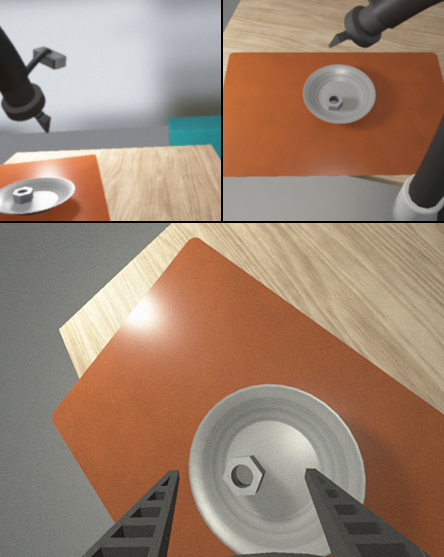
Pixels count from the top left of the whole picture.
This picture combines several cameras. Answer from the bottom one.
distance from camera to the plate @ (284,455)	28 centimeters
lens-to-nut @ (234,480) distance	28 centimeters
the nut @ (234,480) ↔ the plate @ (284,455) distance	6 centimeters
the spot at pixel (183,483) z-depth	32 centimeters
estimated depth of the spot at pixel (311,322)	29 centimeters
